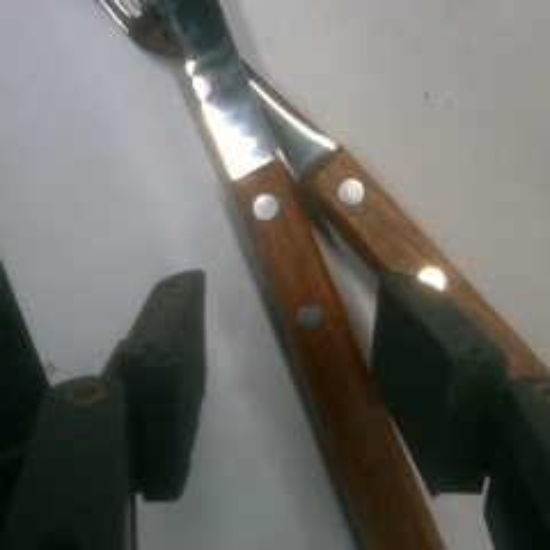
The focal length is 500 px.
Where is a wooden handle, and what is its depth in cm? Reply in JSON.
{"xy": [370, 470], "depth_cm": 10.8}
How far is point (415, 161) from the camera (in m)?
0.125
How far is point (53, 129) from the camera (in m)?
0.132
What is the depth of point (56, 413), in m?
0.063
